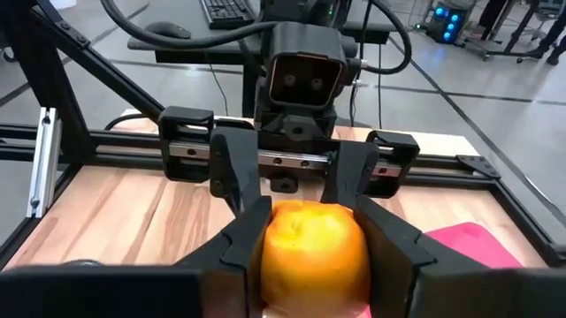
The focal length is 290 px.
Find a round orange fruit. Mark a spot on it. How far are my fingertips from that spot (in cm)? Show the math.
Where the fingertips would meet: pixel (311, 209), depth: about 10.9 cm
Round orange fruit: pixel (315, 261), depth: about 7.3 cm
Ahead = object depth - fingertip depth = 7.3 - 10.9 = -3.6 cm
Right of the fingertips: about -0.2 cm
Down from the fingertips: about 0.7 cm
Total distance = sqrt(ahead^2 + right^2 + down^2) = sqrt((-3.6)^2 + (-0.2)^2 + 0.7^2) = 3.7 cm
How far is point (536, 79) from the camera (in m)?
3.27
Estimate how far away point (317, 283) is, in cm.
7.1
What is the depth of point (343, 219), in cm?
8.4
